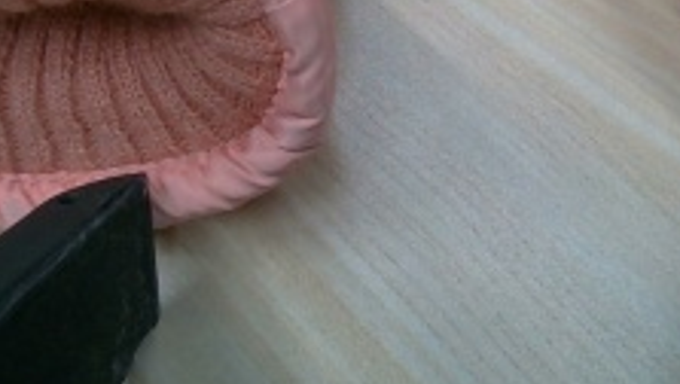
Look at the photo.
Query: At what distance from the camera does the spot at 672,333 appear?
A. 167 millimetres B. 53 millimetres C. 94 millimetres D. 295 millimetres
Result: C.
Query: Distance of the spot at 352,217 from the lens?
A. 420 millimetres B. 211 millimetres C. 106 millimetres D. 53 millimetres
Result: C.
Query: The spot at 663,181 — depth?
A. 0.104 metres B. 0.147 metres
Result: A.
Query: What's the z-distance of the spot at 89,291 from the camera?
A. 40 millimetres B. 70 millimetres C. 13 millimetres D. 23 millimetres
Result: B.
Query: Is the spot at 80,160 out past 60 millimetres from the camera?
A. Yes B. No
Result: A.
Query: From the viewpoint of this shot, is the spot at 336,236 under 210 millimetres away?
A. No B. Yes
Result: B.
